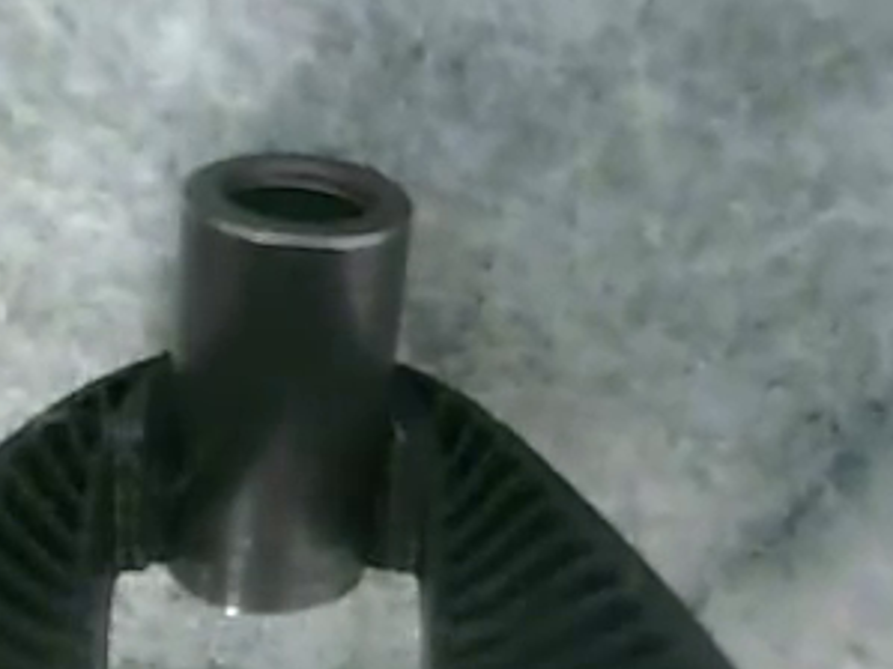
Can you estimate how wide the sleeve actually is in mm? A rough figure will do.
17mm
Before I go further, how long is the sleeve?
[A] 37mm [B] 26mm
A
